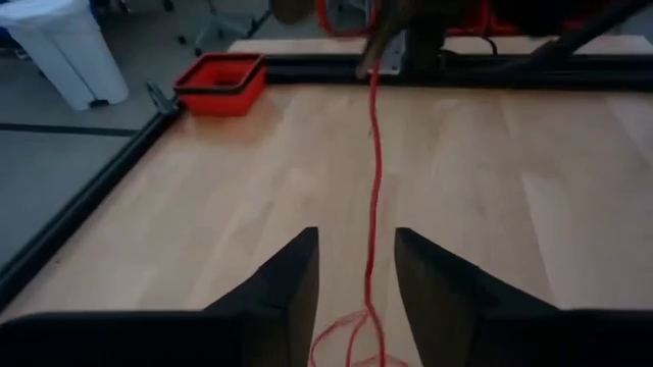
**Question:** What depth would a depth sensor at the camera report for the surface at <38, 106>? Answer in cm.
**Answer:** approx. 225.9 centimetres

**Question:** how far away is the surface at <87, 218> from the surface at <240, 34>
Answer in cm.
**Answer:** approx. 269.8 centimetres

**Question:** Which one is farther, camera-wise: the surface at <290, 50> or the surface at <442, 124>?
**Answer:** the surface at <290, 50>

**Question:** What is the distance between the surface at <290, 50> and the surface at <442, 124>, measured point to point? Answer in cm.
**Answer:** approx. 35.7 centimetres

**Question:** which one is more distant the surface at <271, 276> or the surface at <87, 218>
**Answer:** the surface at <87, 218>

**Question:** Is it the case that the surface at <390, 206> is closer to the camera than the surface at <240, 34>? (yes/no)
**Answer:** yes

